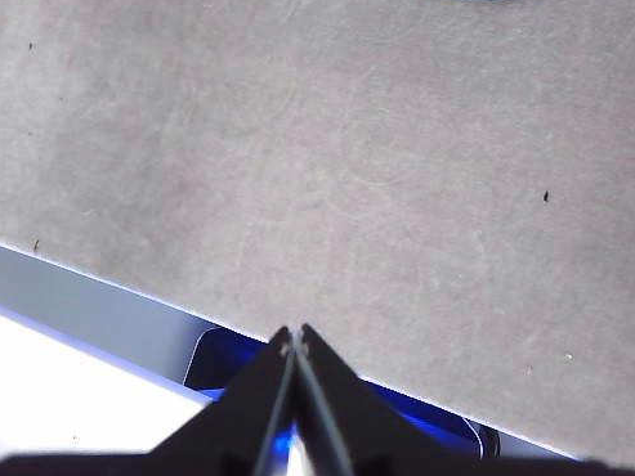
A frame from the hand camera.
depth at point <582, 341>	31cm
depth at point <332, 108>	37cm
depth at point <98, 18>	43cm
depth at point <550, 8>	34cm
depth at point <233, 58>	39cm
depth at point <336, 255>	36cm
